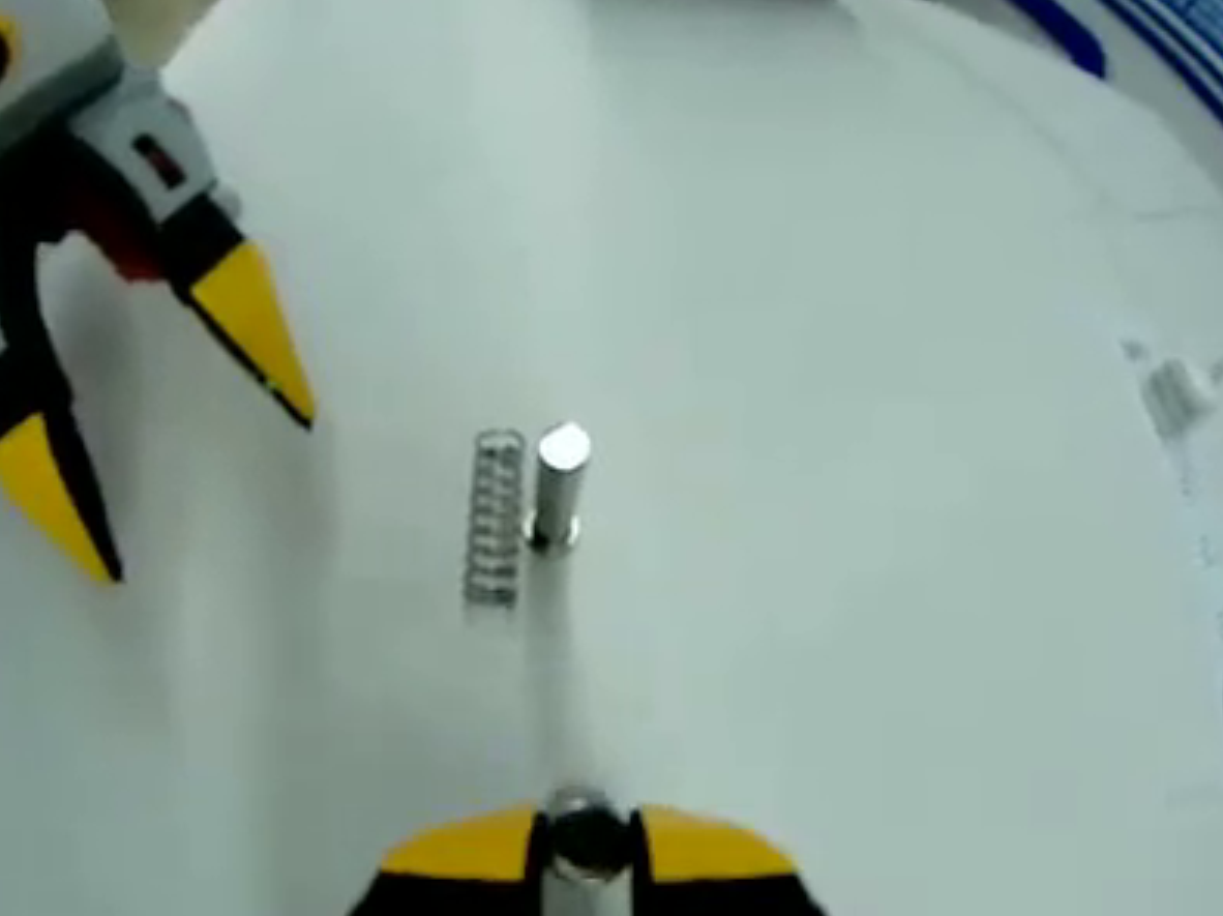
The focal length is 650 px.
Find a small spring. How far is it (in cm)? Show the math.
Position in the image: (495, 544)
Edge pixels: (490, 602), (503, 429)
Size in pixels = √((503 - 490)² + (602 - 429)²) = 173 px
Real size ≈ 5.4 cm
Distance = focal length · real size / size in pixels = 650 · 5.4 / 173 = 20.3 cm
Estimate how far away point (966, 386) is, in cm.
24.6
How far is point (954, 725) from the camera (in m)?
0.188
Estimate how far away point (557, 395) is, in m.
0.219
